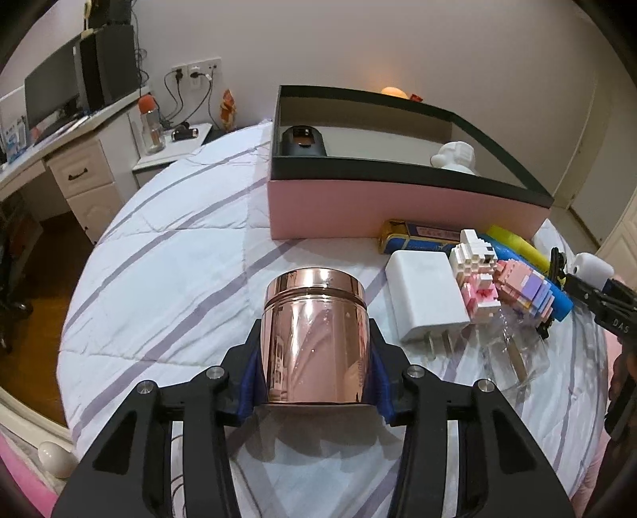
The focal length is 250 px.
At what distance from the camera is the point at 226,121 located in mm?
959

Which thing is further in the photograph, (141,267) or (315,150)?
(315,150)

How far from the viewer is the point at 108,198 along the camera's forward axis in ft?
2.184

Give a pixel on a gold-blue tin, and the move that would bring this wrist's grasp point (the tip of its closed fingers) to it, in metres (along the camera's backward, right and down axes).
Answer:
(414,235), offset (-0.023, 0.068, -0.053)

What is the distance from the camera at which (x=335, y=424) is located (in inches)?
3.59

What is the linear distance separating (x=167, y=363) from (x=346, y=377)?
89 mm

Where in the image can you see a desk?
(80, 167)

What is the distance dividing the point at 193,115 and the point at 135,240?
1177mm

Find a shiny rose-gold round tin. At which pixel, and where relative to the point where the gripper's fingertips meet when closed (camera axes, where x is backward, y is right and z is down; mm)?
[315, 339], offset (50, 1, -9)

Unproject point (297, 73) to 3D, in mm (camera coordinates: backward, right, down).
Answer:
(-919, -70, -898)

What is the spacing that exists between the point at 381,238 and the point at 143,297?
159mm

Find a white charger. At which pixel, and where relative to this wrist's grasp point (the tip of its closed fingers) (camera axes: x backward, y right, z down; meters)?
[426, 295], offset (0.011, 0.061, -0.017)

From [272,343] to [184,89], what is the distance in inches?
50.46

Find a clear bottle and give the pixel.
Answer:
(514, 359)

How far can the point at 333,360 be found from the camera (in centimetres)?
7.7

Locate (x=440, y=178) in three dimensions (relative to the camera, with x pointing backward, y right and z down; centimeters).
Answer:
(-13.7, 8.3, -5.4)

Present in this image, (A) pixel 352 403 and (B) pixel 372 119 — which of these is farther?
(B) pixel 372 119

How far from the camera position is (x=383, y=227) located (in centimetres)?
16.1

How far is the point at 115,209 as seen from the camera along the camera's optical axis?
71.2cm

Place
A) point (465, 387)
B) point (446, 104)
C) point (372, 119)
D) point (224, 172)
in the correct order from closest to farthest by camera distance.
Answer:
point (465, 387) < point (224, 172) < point (372, 119) < point (446, 104)

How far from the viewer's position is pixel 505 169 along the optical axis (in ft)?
0.720

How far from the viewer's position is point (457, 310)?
0.373 ft
